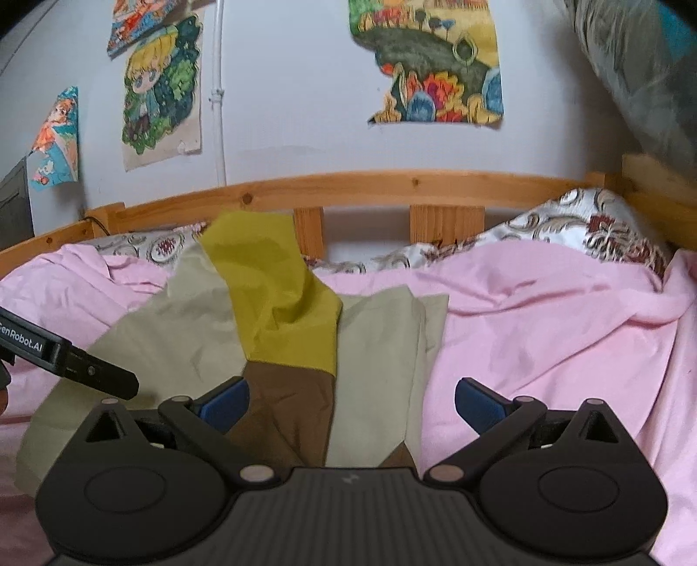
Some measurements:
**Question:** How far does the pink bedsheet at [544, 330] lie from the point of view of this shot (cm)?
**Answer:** ~24.2 centimeters

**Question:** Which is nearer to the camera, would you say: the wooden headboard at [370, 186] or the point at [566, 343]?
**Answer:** the point at [566, 343]

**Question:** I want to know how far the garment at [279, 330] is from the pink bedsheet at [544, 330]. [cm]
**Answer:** ~22.3 centimeters

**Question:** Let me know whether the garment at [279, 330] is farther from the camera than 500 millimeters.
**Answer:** no

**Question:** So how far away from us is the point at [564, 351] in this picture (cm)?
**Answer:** ~22.2 centimeters

